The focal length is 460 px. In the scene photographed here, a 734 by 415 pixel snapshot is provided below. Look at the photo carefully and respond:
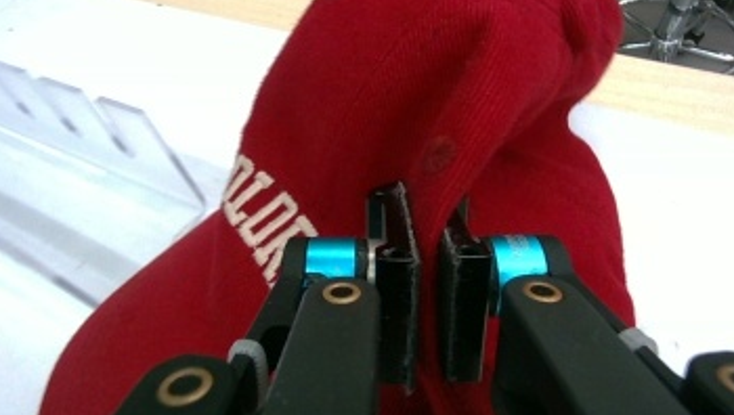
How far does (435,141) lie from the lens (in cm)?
9.9

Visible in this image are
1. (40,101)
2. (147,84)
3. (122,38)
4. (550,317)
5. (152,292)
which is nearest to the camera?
(550,317)

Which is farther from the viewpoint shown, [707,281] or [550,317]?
[707,281]

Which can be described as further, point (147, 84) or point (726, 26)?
point (726, 26)

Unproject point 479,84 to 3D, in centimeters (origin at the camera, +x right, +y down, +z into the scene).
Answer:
(2.4, -2.6, 9.8)

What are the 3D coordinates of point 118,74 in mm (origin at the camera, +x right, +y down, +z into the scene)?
(-169, -91, 307)

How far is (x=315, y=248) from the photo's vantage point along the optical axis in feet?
0.285

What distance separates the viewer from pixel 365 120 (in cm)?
11.6

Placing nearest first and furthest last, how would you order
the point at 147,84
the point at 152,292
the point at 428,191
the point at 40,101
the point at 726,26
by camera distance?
the point at 428,191 < the point at 152,292 < the point at 40,101 < the point at 147,84 < the point at 726,26

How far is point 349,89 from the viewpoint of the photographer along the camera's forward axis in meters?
0.119

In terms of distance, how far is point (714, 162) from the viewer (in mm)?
218

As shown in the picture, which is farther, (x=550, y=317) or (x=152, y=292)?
(x=152, y=292)

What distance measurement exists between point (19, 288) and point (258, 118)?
0.155 meters

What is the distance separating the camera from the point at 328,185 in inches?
5.10

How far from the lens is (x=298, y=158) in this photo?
0.141 metres

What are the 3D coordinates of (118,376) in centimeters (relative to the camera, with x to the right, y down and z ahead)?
(-8.0, 5.5, 14.7)

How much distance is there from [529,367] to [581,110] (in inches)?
8.56

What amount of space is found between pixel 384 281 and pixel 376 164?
4.6 centimetres

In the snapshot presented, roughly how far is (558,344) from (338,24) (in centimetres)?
10.7

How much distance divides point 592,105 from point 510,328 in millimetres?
216

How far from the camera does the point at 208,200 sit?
0.766ft

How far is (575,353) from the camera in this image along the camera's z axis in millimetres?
57

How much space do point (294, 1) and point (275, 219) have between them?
282 millimetres
